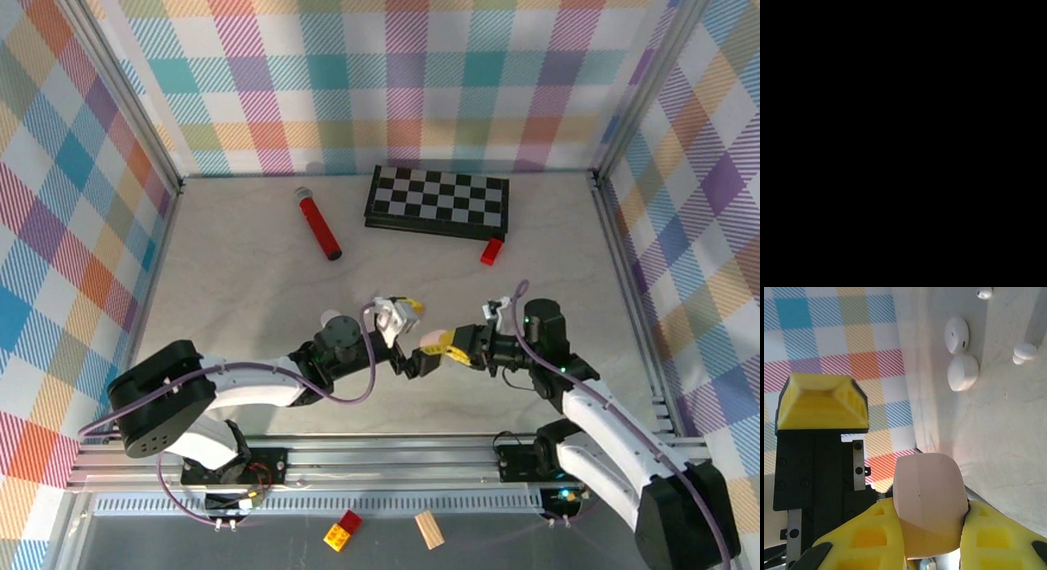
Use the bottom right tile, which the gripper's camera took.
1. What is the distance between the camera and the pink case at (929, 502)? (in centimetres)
8.1
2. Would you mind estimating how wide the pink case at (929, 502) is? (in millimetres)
26
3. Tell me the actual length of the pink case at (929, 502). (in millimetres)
37
